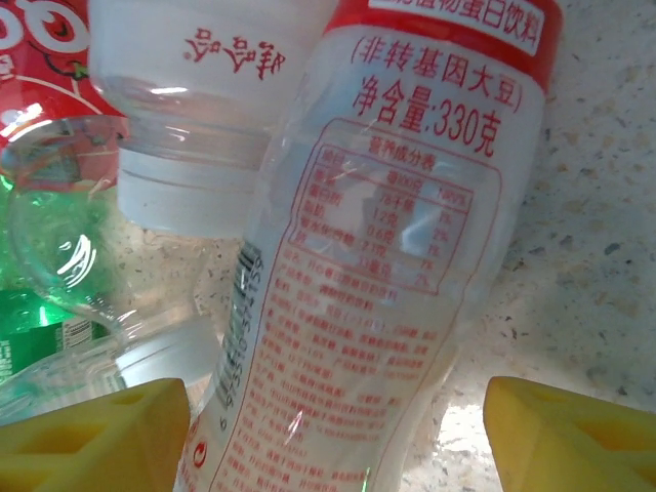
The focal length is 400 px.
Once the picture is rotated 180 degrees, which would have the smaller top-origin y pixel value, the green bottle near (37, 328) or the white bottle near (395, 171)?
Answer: the green bottle
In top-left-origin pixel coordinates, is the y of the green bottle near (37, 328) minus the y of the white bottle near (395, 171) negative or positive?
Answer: positive
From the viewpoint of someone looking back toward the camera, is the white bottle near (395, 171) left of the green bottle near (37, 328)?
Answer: yes
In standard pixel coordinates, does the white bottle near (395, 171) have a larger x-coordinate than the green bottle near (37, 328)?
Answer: yes
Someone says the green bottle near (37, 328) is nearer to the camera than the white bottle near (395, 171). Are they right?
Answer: no
